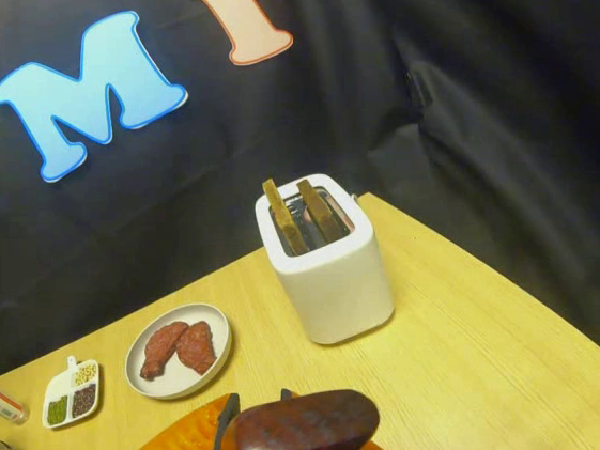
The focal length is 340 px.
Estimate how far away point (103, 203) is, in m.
0.68
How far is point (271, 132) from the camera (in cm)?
74.3
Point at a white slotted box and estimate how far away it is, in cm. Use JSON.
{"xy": [326, 275], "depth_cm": 36.0}
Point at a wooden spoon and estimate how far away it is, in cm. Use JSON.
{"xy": [301, 435], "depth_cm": 6.6}
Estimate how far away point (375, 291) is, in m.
0.39
